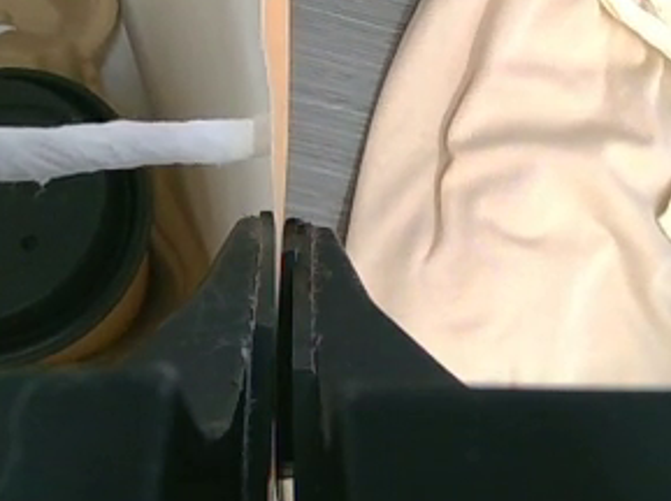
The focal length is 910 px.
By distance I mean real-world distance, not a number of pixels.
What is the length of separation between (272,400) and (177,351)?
0.011m

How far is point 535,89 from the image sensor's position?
39.8cm

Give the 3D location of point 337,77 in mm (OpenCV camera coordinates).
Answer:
(1, -76, 395)

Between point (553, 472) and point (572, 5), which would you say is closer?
point (553, 472)

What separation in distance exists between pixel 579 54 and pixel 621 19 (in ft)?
0.078

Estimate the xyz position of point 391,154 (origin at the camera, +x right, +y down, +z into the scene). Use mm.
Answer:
(24, -42, 396)

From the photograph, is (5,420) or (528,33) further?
(528,33)

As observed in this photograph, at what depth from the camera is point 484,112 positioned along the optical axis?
394mm

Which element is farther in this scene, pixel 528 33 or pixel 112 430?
pixel 528 33

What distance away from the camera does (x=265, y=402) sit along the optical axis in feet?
0.275

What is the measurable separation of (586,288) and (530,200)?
0.156 ft

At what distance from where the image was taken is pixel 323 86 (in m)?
0.394

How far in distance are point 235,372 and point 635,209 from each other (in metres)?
0.352

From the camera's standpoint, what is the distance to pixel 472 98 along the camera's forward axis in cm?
39.3

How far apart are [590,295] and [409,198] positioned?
9.1 cm

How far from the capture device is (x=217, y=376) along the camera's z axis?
8.4cm

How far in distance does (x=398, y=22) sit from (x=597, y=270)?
141 millimetres

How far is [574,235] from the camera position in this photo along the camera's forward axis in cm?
40.2

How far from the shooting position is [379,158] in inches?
15.61

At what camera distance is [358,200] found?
1.302ft

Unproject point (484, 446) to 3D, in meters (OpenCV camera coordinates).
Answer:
(0.005, 0.007, 0.035)
